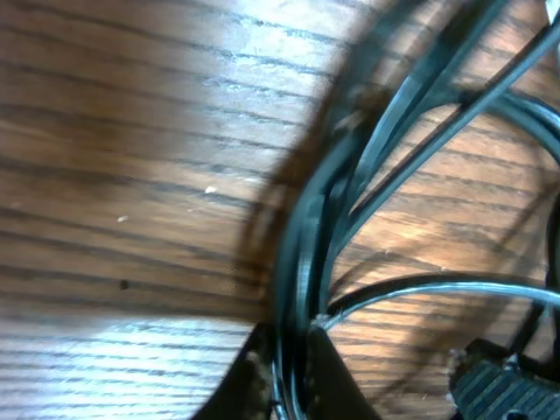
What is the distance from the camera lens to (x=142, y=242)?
0.09 m

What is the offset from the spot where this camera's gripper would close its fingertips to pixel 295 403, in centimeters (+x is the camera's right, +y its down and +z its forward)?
(0.1, 2.0, 1.1)

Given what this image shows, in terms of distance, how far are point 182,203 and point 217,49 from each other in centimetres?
3.4

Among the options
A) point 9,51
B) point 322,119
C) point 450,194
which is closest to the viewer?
point 9,51

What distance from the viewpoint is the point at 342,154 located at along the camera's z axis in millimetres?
93

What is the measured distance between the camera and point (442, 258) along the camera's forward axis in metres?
0.12

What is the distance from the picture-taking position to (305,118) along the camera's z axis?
0.287 ft

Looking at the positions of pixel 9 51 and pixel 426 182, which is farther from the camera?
pixel 426 182

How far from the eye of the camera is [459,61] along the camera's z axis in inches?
3.72

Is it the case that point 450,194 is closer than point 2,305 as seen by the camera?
No

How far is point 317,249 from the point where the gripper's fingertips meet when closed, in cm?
2.5

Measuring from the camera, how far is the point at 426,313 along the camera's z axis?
0.12m

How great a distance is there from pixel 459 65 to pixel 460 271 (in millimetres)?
65

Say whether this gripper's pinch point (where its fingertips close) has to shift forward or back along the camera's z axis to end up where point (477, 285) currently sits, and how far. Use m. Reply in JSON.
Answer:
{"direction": "forward", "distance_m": 0.026}

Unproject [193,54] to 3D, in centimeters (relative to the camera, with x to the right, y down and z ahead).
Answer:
(-1.7, -3.1, 7.6)

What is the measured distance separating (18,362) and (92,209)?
41mm

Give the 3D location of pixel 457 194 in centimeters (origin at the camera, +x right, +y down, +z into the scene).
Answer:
(5.3, -0.5, 11.0)

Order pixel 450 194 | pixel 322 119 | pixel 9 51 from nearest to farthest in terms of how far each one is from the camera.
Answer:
pixel 9 51 < pixel 322 119 < pixel 450 194

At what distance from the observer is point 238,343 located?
105 millimetres

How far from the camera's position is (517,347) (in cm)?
14.9

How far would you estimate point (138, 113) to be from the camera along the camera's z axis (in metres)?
0.08

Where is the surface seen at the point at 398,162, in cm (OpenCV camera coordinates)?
(3.2, -1.3, 10.0)

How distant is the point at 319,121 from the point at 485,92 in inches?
1.87

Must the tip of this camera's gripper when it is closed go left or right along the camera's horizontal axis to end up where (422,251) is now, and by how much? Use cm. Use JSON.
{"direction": "right", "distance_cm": 4.0}

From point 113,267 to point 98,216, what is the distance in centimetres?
1.3

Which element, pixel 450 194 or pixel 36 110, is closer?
pixel 36 110

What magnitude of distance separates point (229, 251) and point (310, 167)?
0.094 feet
